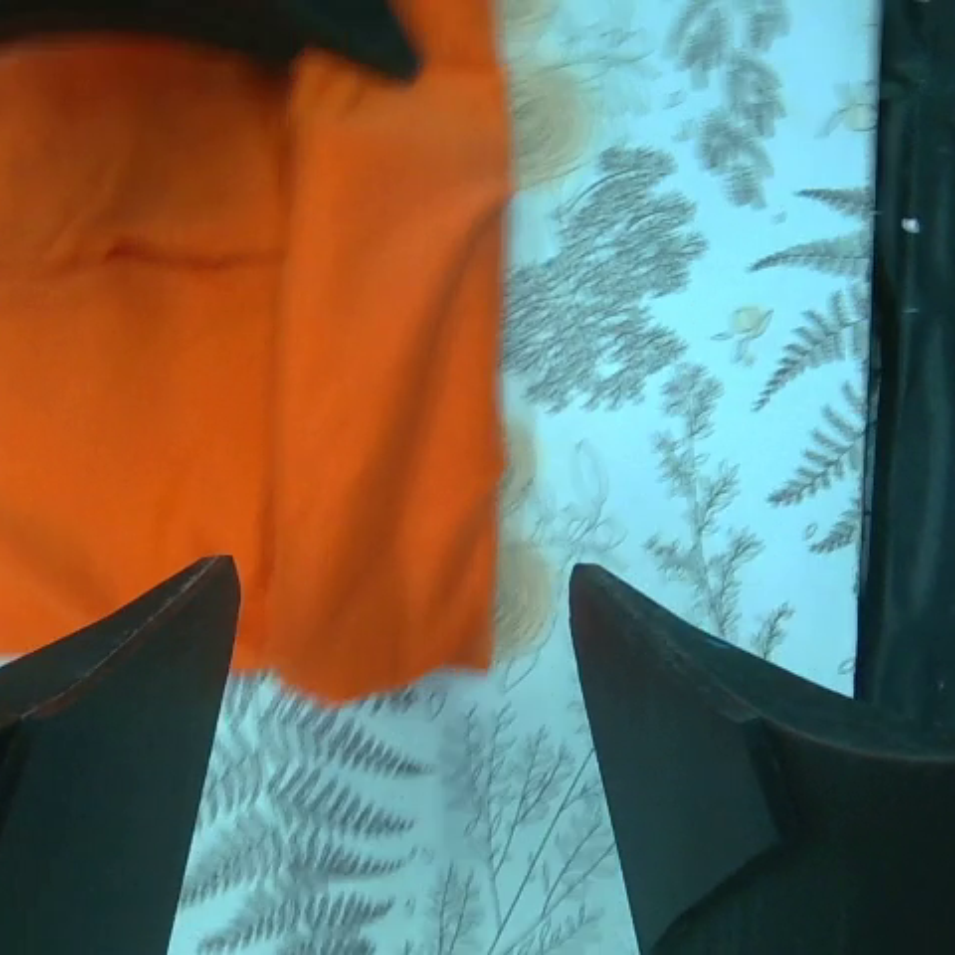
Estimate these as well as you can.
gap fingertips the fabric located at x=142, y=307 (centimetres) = 13.2
